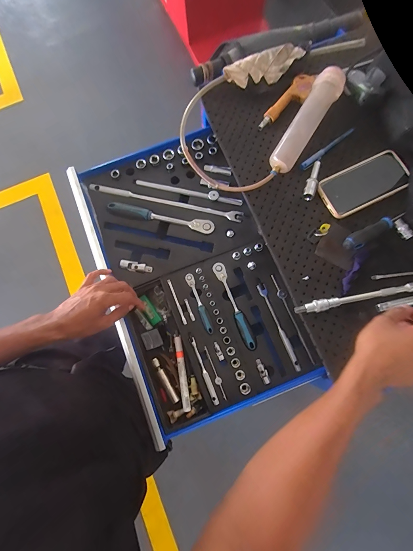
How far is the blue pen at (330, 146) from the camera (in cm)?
55.8
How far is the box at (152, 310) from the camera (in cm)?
60.1
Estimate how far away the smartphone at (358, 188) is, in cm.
53.9
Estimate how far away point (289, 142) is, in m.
0.524
